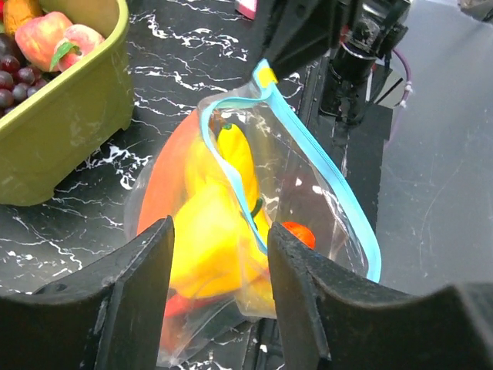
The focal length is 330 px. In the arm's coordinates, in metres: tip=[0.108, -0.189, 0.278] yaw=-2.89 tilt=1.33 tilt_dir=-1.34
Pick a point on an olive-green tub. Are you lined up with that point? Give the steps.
Olive-green tub: at (10, 162)
Where the gripper would land, going straight down: (210, 271)
Error right in the picture ≈ -0.197 m
Error up in the picture ≈ 0.117 m
Picture right, in the arm's axes = (cos(yaw), sin(yaw)) = (cos(-2.89), sin(-2.89)) = (-0.969, -0.249)
Picture up, in the arm's axes = (-sin(yaw), cos(yaw)) = (0.249, -0.969)
Move = error right × picture right + error up × picture up = -0.197 × (-0.969, -0.249) + 0.117 × (0.249, -0.969) = (0.220, -0.064) m
New position = tip + move = (0.108, -0.189) + (0.220, -0.064) = (0.328, -0.253) m
Distance to move = √(0.220² + (-0.064)²) = 0.229 m
Lined up (within 0.02 m)? 0.229 ≥ 0.02, so no
